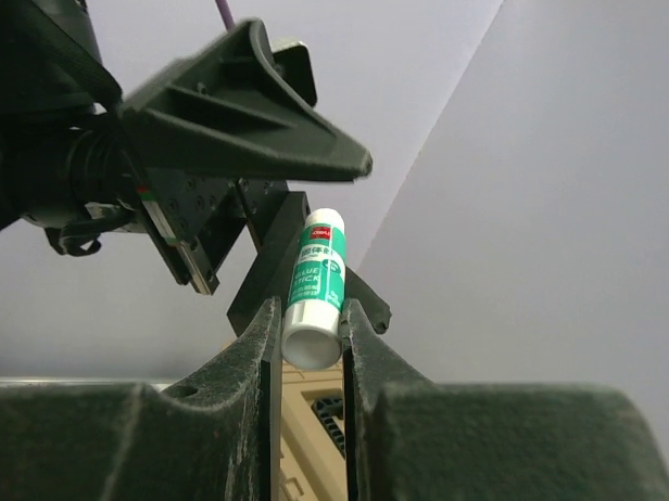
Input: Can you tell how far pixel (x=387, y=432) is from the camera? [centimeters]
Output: 3.2 centimeters
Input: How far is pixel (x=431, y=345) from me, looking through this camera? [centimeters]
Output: 76.1 centimeters
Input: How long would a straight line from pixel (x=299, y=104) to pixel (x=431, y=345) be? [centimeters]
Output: 67.1 centimeters
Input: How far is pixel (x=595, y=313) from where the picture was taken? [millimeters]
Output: 571 millimeters
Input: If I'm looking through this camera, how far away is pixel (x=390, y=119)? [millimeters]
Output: 780 millimeters
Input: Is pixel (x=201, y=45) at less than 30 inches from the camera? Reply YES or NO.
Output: YES
